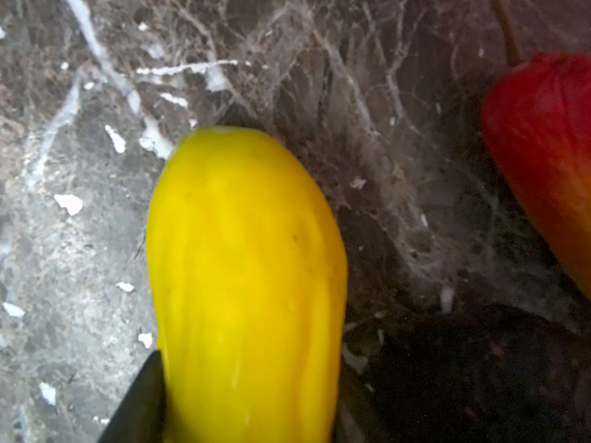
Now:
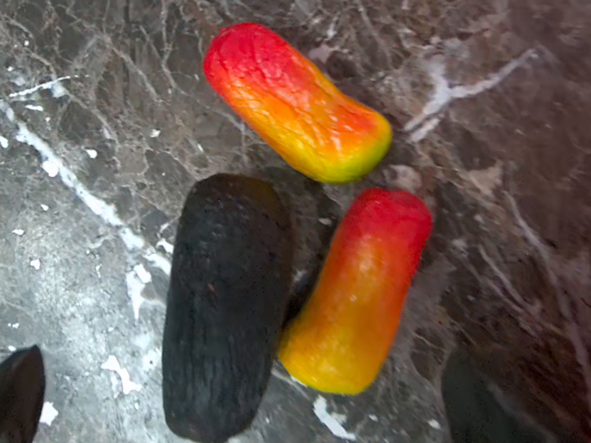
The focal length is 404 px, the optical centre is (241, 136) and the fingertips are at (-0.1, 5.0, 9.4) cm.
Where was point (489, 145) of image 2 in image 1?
out of view
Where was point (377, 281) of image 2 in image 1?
out of view
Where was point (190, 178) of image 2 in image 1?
[401, 264]
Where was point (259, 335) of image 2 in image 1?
out of view
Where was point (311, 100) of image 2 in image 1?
out of view
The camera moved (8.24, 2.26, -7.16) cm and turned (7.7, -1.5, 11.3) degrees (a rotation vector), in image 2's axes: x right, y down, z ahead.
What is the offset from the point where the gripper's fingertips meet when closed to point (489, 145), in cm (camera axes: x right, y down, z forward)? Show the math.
Same point in image 1: out of view, so can't triangulate
Depth by eye ≈ 18.1 cm
Right of the camera = (x - centre x) × depth / focal length = (489 - 241) × 18.1 / 404 = 11.1 cm
Down from the camera = (y - centre y) × depth / focal length = (145 - 136) × 18.1 / 404 = 0.4 cm
Offset = (right, down, depth) - fingertips = (11.1, 0.4, 18.1) - (-0.1, 5.0, 9.4) = (11.2, -4.6, 8.7) cm
Between the fingers? no
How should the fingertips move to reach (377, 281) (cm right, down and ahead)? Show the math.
Same point in image 1: out of view, so can't triangulate
Depth by eye ≈ 14.5 cm
Right of the camera ≈ 4.9 cm
Down from the camera ≈ 4.9 cm
Offset = (right, down, depth) - fingertips = (4.9, 4.9, 14.5) - (-0.1, 5.0, 9.4) = (5.0, -0.1, 5.1) cm
Between the fingers? no
